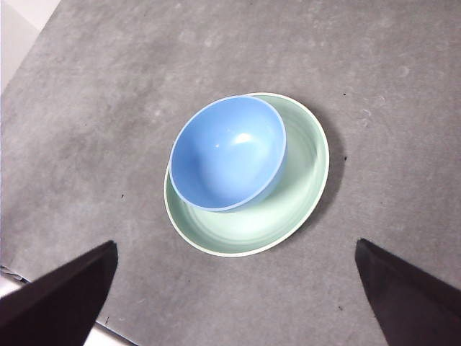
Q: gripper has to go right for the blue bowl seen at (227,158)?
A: No
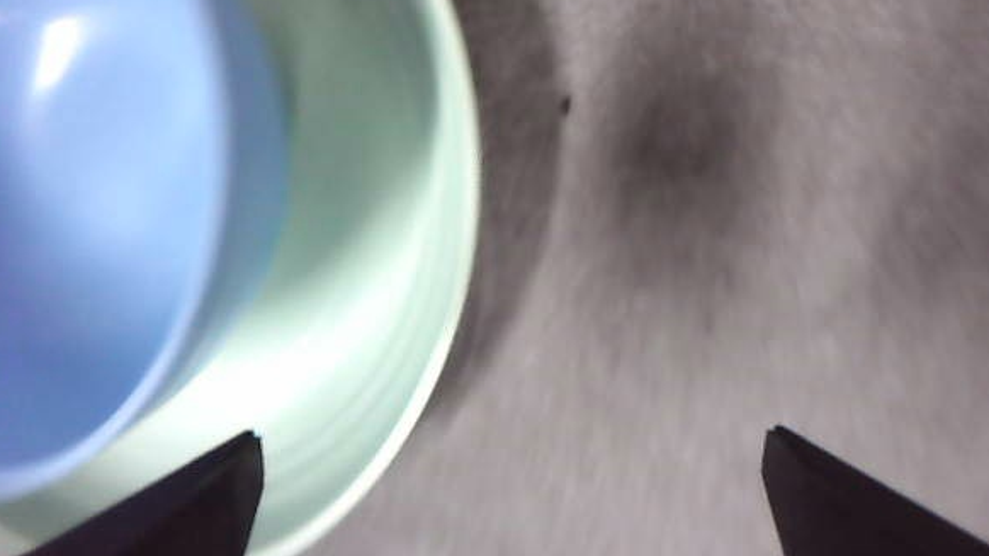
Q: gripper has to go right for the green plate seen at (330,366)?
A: No
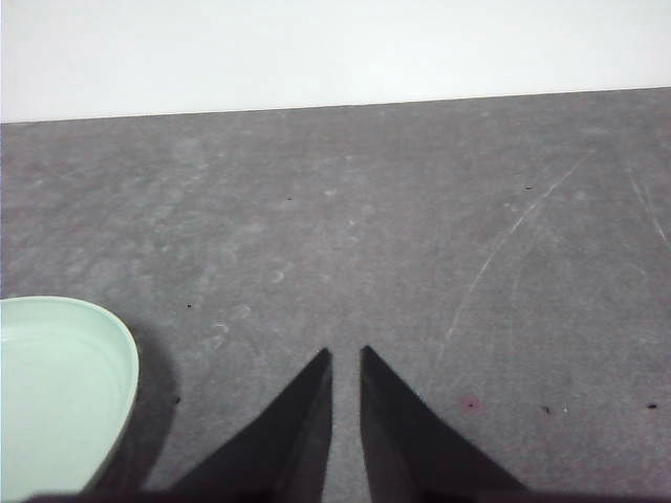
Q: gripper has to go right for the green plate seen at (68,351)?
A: No
